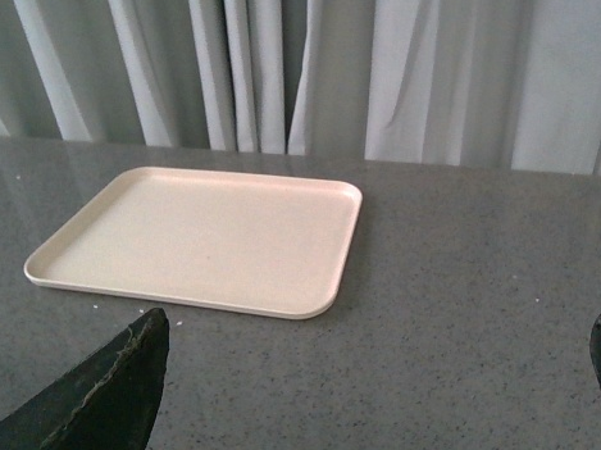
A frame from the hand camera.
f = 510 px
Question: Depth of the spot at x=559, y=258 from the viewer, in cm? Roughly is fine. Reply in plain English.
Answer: Along the camera's viewing axis, the spot at x=559, y=258 is 49cm out.

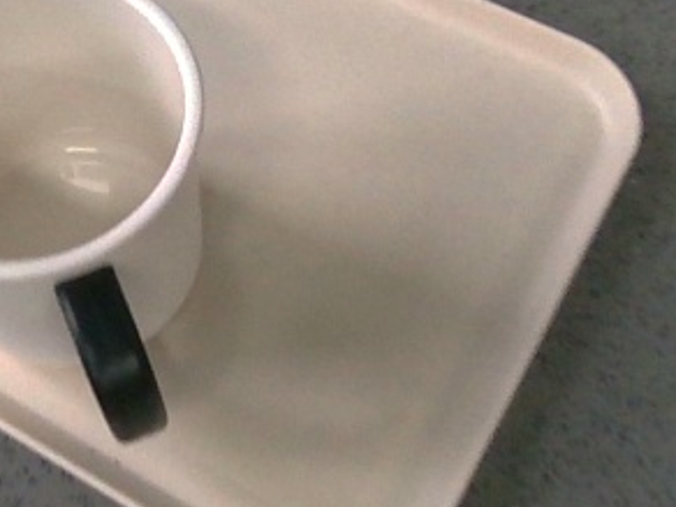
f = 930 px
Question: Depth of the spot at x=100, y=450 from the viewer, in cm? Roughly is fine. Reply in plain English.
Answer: Along the camera's viewing axis, the spot at x=100, y=450 is 28cm out.

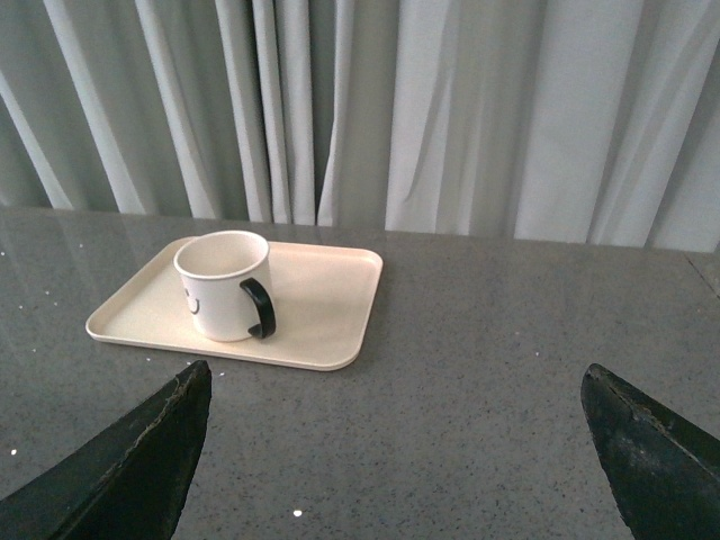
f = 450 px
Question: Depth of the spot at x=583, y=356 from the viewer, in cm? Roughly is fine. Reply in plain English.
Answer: Along the camera's viewing axis, the spot at x=583, y=356 is 45cm out.

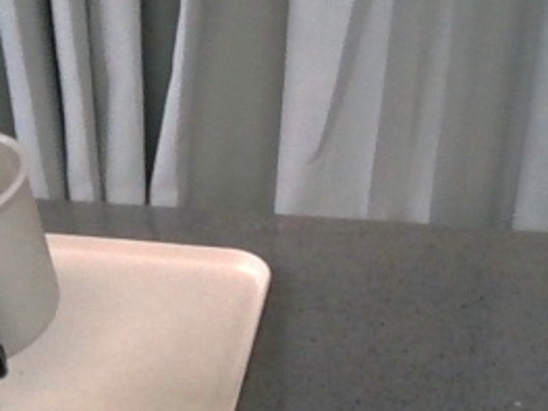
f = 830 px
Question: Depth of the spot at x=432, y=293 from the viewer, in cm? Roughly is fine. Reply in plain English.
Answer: Along the camera's viewing axis, the spot at x=432, y=293 is 59cm out.

